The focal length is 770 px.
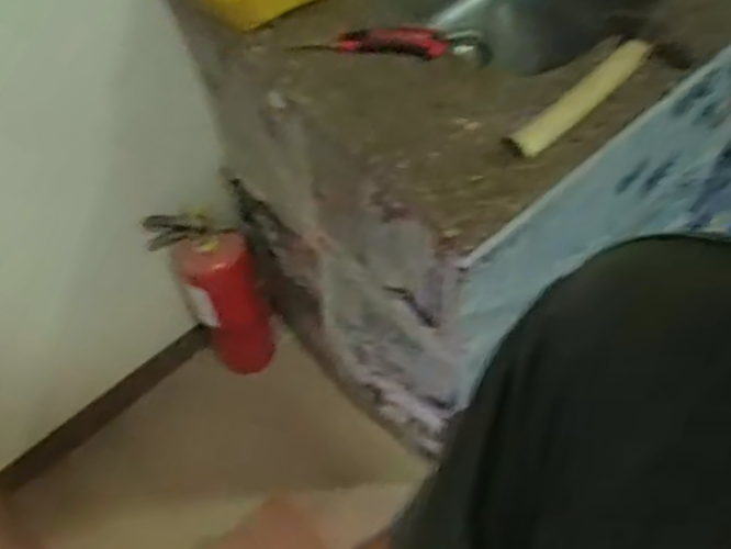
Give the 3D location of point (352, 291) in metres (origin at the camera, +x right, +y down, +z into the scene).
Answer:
(-0.020, 0.028, 1.252)

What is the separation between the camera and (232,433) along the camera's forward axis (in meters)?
1.755

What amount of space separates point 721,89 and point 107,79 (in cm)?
99.2

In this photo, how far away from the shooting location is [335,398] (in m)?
1.766

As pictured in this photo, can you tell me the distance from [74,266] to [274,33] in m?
0.927

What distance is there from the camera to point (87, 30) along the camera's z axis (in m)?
1.244

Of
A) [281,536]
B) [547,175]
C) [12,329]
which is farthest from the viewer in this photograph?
[12,329]

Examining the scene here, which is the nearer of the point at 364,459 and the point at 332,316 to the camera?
the point at 332,316

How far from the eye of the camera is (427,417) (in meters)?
1.367

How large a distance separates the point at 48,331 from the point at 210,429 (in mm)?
439

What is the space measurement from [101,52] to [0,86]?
0.206m

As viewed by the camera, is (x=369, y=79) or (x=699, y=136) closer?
(x=369, y=79)

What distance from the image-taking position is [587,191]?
3.204 ft

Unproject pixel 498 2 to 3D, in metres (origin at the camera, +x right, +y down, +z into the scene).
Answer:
(0.214, -0.436, 1.241)

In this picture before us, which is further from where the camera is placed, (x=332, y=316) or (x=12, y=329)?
(x=12, y=329)

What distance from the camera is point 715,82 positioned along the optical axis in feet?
3.497

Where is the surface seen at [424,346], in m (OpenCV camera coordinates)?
(0.090, 0.110, 1.185)

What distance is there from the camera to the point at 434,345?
115.2 cm

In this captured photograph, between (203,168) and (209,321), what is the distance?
0.302 m

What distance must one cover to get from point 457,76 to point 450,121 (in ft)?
0.342

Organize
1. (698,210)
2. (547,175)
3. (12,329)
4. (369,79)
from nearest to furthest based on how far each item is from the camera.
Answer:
1. (547,175)
2. (369,79)
3. (698,210)
4. (12,329)

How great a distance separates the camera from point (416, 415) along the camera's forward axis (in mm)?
1392

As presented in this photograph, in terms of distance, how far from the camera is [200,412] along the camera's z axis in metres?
1.746
